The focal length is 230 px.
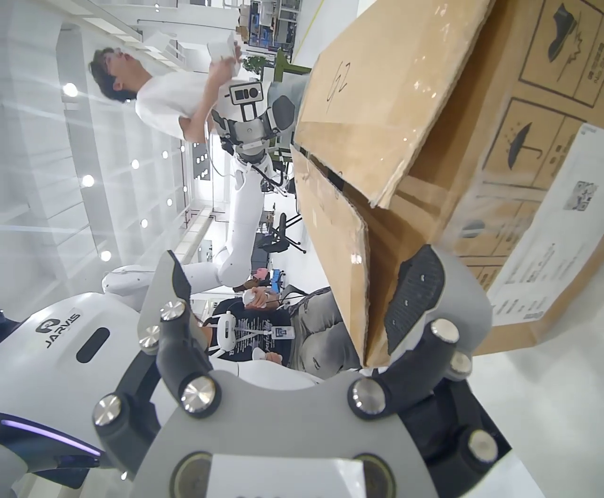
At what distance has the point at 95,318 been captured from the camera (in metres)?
0.39

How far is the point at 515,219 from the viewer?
0.327 feet

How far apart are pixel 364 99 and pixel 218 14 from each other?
23.909 ft

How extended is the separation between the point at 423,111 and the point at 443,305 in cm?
7.4

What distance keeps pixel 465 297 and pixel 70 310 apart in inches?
22.71

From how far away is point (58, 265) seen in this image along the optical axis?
3.98 meters

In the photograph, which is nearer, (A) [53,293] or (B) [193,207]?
(A) [53,293]

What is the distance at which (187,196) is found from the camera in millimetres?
6882

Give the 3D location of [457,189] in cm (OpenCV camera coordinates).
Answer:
(6.9, -2.2, 9.1)

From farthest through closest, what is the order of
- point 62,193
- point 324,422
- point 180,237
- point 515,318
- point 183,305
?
point 180,237, point 62,193, point 515,318, point 183,305, point 324,422

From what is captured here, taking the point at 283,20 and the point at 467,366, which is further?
the point at 283,20

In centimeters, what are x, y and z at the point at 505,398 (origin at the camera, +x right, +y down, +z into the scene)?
(20.8, 15.3, 19.7)

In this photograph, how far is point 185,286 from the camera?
0.10 metres

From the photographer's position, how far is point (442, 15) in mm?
81

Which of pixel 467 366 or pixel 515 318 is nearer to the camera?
pixel 467 366

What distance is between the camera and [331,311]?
3.106 feet

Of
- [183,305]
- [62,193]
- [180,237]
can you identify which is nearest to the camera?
[183,305]

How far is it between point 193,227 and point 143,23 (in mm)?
4986

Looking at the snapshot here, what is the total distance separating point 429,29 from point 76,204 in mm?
5960

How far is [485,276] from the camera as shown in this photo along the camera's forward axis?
0.388 ft

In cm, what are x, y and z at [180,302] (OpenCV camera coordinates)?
(-4.4, 2.4, 8.8)

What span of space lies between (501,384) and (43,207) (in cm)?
574.2

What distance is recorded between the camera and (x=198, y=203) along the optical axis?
22.639 feet
